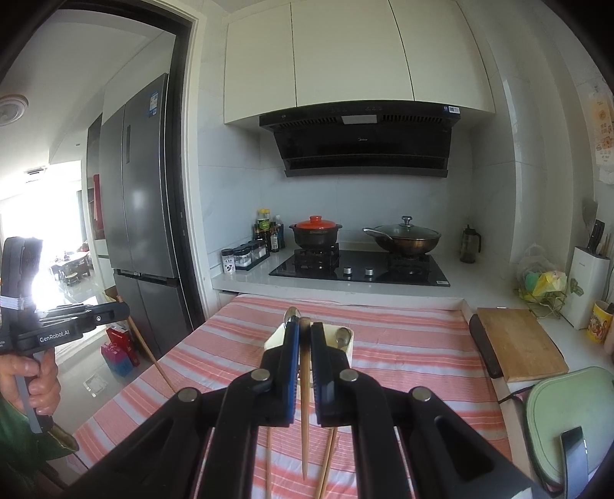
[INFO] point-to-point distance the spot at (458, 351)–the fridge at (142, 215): 141 cm
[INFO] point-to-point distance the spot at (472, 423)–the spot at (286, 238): 132 cm
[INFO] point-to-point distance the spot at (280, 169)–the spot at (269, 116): 45 cm
